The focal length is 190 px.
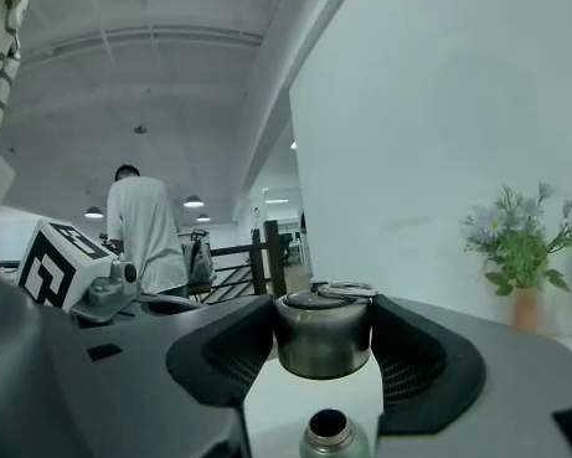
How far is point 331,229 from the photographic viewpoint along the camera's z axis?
89.2cm

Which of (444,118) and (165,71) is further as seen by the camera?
(165,71)

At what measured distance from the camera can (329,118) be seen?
2.551 feet

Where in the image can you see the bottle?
(331, 451)

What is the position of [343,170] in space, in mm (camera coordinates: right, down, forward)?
(239, -247, 741)

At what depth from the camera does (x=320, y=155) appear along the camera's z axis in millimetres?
902

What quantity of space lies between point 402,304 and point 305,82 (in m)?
1.29

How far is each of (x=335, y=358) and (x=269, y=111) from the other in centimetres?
184.4

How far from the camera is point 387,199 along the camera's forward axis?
1.766 feet

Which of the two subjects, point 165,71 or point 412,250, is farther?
point 165,71

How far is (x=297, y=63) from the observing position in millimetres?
967

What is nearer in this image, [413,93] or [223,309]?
[223,309]

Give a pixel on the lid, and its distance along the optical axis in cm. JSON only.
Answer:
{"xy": [317, 299], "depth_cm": 10.2}

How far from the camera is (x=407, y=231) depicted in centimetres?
48.2

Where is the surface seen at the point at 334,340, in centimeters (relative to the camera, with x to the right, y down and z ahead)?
(2.3, 5.8, 8.8)

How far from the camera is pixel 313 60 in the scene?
2.738 feet

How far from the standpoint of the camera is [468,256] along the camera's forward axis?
1.036 ft

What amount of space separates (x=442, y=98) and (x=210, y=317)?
58.5 cm

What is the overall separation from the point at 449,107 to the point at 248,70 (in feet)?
10.13
